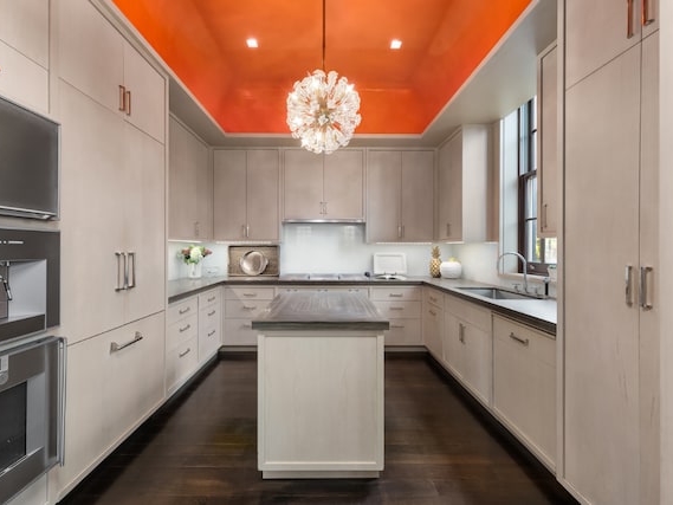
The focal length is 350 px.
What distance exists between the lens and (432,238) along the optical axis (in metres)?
4.56

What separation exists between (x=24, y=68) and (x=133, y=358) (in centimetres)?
164

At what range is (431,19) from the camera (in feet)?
10.5

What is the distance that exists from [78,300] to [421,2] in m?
3.34

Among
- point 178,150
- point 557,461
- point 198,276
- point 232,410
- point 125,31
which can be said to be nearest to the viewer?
point 557,461

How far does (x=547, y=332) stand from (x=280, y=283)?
2.84 meters

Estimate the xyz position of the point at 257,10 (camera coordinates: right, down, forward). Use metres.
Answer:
(-0.69, -2.09, 3.03)

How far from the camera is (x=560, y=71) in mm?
1752

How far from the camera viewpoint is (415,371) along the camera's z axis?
3712mm

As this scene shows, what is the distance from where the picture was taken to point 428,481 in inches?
77.1

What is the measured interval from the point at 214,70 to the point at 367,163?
2037 mm

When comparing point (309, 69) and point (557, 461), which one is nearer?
point (557, 461)

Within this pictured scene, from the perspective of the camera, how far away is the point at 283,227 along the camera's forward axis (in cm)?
473

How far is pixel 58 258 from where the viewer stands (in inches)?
61.6

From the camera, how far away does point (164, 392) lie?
268cm

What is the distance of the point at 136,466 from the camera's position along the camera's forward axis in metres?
2.05

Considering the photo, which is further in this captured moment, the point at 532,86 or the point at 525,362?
the point at 532,86

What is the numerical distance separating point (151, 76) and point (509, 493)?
3.43 metres

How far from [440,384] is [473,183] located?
209 centimetres

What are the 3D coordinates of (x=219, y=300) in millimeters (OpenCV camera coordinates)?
(-1367, 564, 4071)

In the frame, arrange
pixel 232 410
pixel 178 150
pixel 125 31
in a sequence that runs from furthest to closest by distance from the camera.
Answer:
pixel 178 150
pixel 232 410
pixel 125 31

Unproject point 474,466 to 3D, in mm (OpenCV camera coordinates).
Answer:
(819, 1271, 2113)
